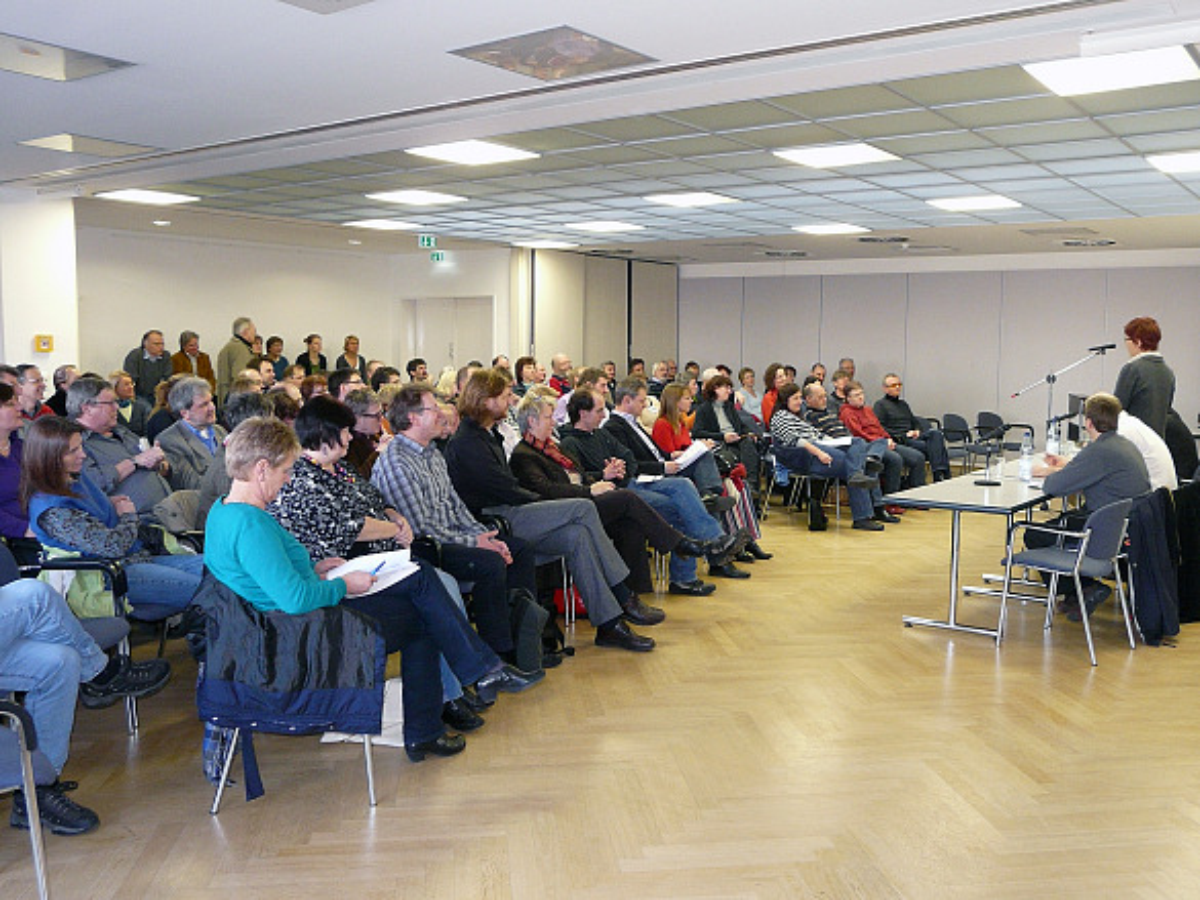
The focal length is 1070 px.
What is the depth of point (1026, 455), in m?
7.11
